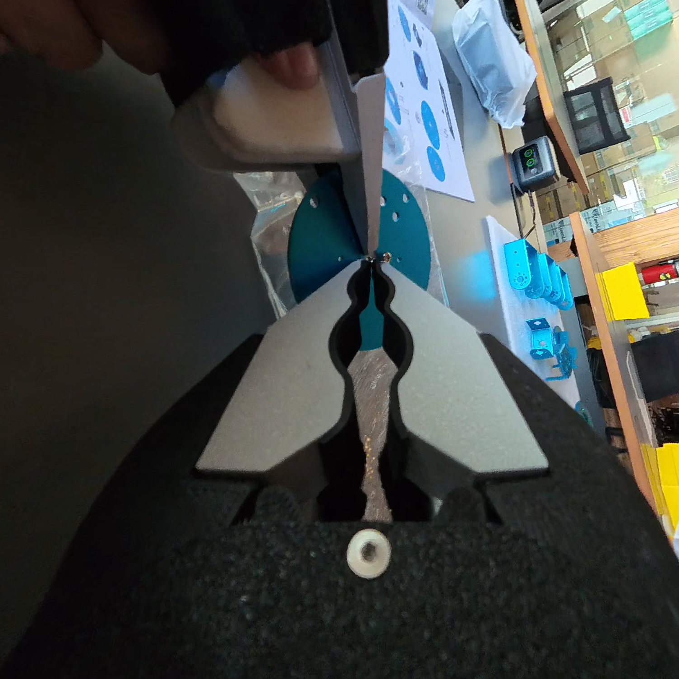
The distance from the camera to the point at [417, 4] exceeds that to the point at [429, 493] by 27.9 centimeters.
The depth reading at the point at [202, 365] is 14.3 centimeters.
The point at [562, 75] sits 383.1 centimeters from the camera.
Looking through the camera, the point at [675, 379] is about 180.7 centimeters away.
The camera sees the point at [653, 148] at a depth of 317.8 centimeters.
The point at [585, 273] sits 110.6 centimeters from the camera.
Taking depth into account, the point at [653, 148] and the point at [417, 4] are 447.6 centimeters apart.
